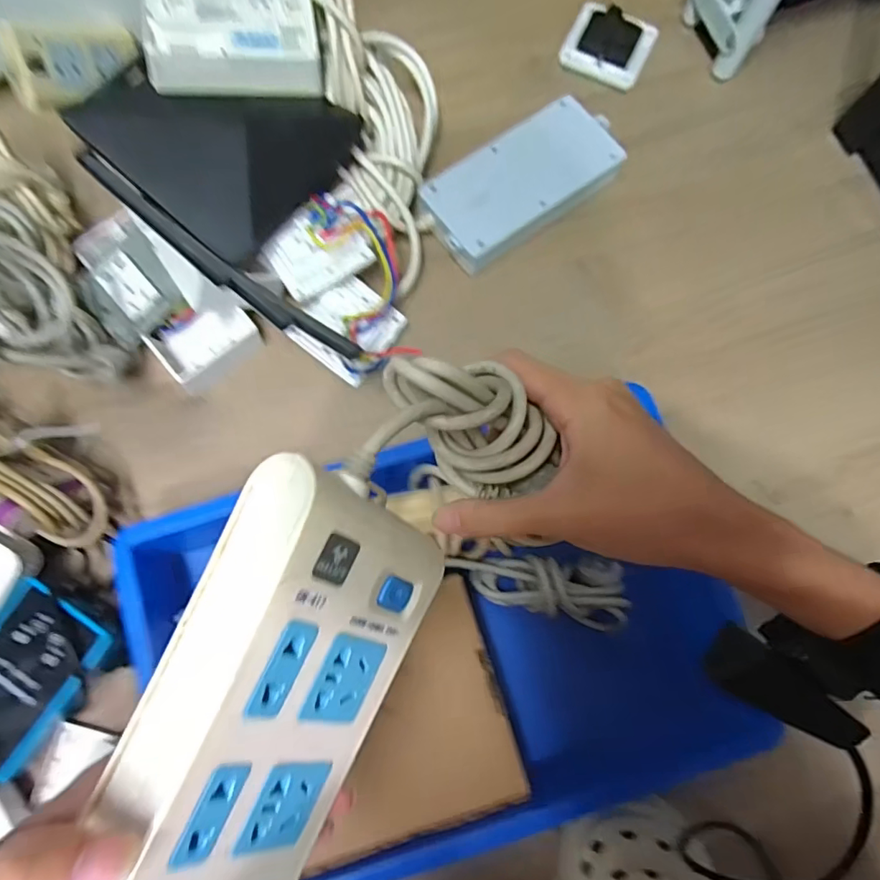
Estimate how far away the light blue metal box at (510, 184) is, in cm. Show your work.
Endpoints: (438, 237), (605, 122)
Actual span ≈ 20.1 cm
Span in the image = √((605 − 438)² + (237 − 122)²) = 203 px
Focal length ≈ 530 px
Depth = focal length × actual span ÷ span in the image = 530 × 20.1 ÷ 203 = 52.5 cm
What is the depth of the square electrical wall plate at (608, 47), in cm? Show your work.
Endpoints: (570, 28), (644, 64)
Actual span ≈ 8.9 cm
Span in the image = √((644 − 570)² + (64 − 28)²) = 82 px
Depth = focal length × actual span ÷ span in the image = 530 × 8.9 ÷ 82 = 57.5 cm
